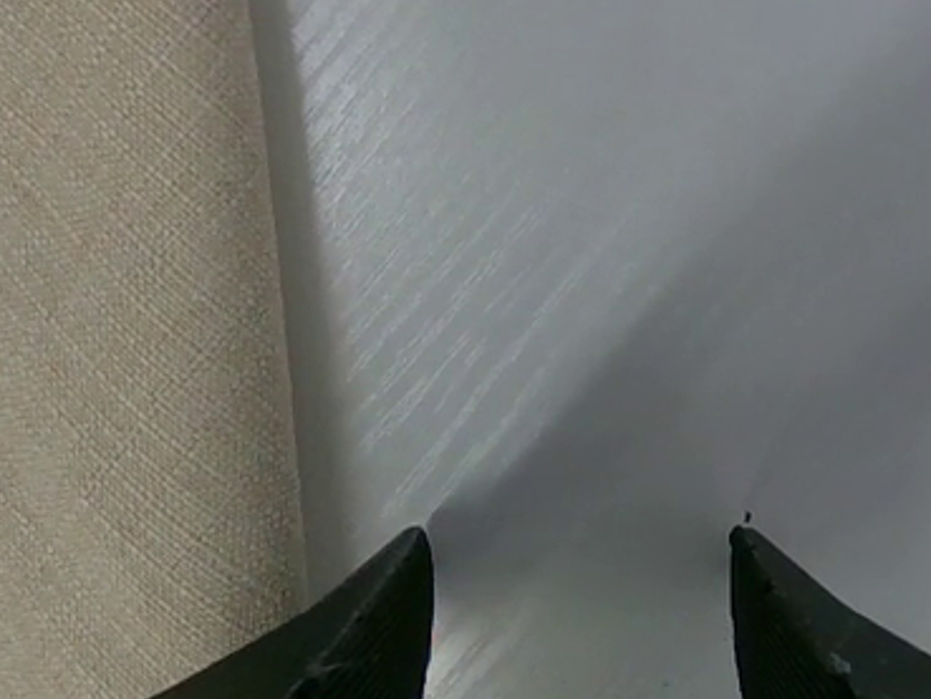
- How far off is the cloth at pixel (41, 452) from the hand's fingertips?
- Close to 8.1cm.
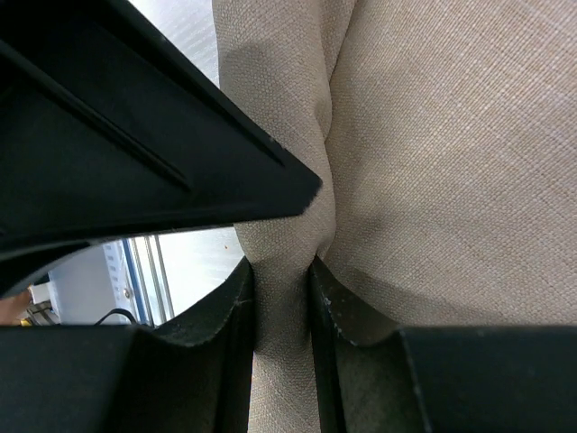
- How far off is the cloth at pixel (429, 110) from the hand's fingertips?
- Close to 8.2cm.
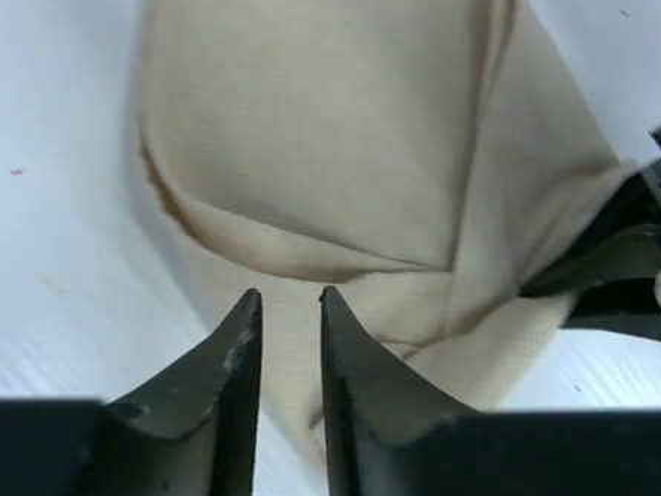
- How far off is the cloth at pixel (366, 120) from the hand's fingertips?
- Close to 15.1cm.
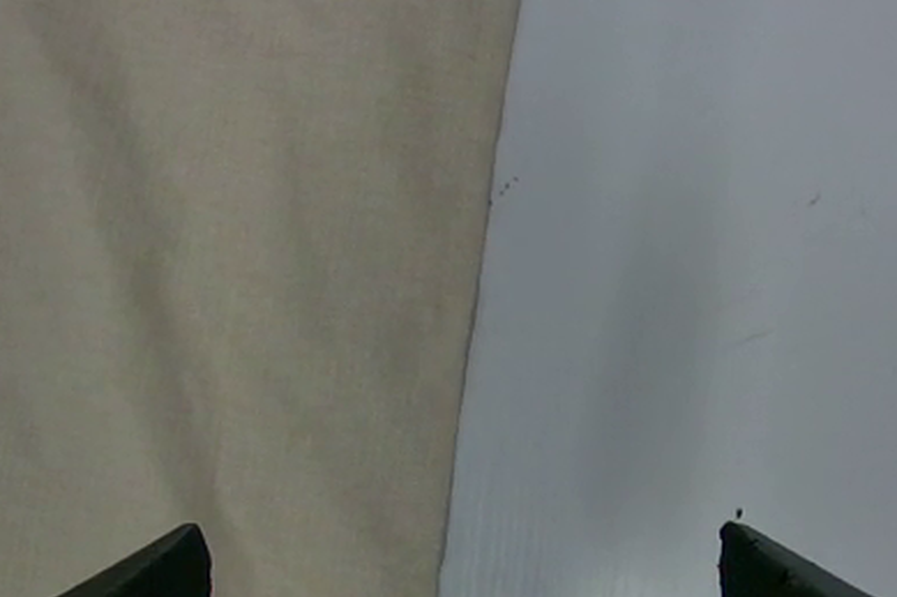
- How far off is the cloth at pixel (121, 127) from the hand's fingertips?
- Close to 23.6cm.
